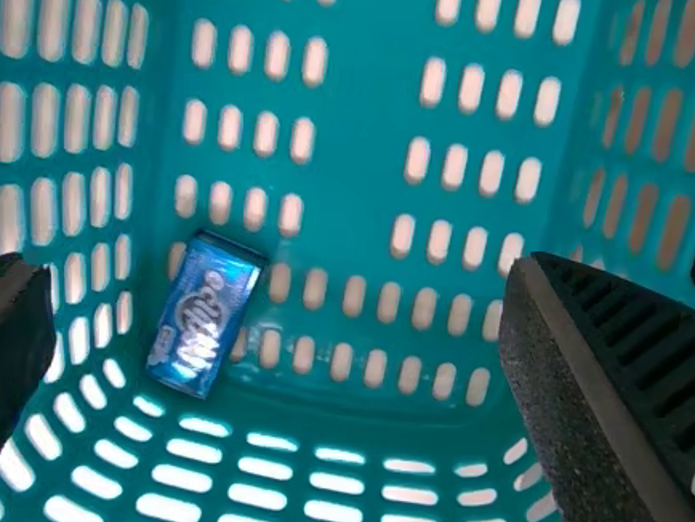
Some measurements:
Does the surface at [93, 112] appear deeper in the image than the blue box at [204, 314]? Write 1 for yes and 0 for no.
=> 0
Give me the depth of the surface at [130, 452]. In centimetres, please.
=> 28.2 cm or so.
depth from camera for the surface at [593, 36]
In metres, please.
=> That's 0.271 m.
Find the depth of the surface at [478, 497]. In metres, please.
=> The depth is 0.289 m.
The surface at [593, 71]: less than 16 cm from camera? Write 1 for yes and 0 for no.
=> 0
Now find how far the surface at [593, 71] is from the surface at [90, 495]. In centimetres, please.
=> They're about 27.7 cm apart.
